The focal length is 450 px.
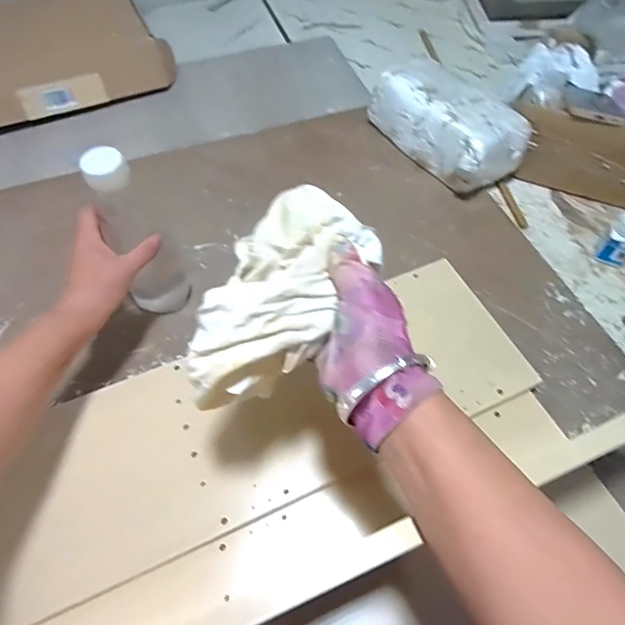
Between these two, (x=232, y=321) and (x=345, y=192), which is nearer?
(x=232, y=321)

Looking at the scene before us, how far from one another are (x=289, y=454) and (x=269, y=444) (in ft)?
0.079

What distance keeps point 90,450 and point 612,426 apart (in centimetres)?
46.6

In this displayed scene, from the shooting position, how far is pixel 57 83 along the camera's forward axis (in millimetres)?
816

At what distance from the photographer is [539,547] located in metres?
0.210

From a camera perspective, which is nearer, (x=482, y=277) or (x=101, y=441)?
(x=101, y=441)

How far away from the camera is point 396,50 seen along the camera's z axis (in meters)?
0.999

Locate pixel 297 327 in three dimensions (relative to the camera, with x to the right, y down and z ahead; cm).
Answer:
(-1.0, 1.0, 29.9)

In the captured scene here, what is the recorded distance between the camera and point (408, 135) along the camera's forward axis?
73.6 centimetres

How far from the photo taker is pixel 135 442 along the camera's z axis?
474 mm

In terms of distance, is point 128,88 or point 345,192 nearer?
point 345,192

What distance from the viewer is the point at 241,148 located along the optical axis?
792mm

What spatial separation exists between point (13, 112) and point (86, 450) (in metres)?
0.690

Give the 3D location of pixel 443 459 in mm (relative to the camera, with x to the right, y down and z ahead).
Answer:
(68, 77, 234)

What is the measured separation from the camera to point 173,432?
1.576 feet

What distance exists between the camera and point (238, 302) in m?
0.285

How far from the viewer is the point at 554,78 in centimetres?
72.9

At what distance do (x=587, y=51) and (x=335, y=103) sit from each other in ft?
1.476

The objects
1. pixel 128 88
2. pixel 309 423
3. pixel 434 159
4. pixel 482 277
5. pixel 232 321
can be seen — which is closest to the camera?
pixel 232 321

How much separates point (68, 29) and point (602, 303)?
100.4 centimetres

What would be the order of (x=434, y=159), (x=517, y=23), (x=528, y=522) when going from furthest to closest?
1. (x=517, y=23)
2. (x=434, y=159)
3. (x=528, y=522)

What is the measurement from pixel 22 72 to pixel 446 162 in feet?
2.507

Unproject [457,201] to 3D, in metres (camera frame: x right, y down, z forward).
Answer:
(0.230, -0.177, 0.713)
